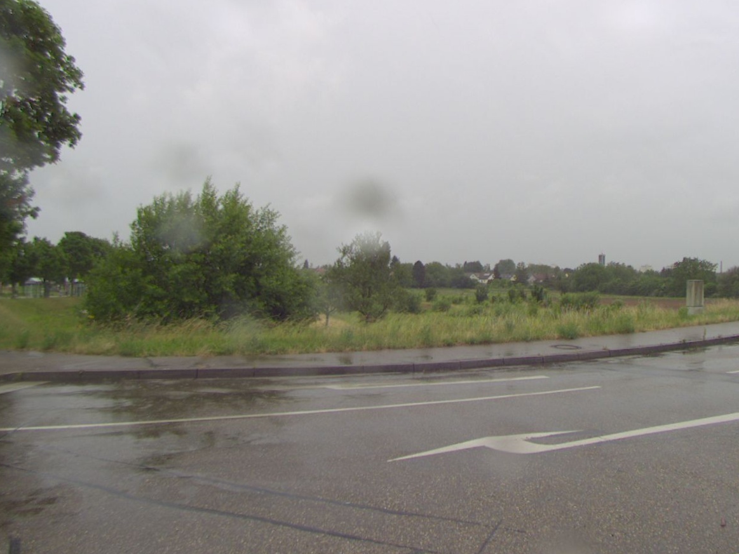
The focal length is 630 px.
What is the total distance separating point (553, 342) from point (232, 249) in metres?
11.0

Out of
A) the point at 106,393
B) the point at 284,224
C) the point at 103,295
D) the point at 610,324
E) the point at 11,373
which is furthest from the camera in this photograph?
the point at 284,224

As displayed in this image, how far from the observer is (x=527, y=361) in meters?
13.0

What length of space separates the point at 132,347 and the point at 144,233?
928cm

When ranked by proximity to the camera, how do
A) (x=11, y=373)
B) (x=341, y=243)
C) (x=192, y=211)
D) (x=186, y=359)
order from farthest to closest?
(x=341, y=243) → (x=192, y=211) → (x=186, y=359) → (x=11, y=373)

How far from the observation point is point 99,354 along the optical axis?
13.7 metres

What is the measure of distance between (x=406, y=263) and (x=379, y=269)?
9.42 ft

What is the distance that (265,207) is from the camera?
24277mm

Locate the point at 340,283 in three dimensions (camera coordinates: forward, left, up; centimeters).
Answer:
(4856, 216, -43)

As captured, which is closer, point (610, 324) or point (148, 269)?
point (610, 324)

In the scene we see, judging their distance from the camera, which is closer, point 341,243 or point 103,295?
point 103,295

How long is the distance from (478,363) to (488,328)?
422 cm

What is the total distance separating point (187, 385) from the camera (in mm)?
10199

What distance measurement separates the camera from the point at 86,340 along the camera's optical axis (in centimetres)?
1503

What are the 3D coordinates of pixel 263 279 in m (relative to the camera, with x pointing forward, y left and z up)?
(21.59, 3.58, -0.07)

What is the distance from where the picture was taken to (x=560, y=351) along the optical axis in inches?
528

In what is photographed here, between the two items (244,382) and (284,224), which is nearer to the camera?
(244,382)

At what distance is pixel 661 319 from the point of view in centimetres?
1997

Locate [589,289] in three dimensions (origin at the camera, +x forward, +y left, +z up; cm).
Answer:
(7082, -2502, -139)

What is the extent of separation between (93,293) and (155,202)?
4.23m

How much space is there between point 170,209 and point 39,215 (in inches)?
165

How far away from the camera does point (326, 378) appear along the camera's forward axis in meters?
10.9

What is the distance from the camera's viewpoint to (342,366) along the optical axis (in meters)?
11.8
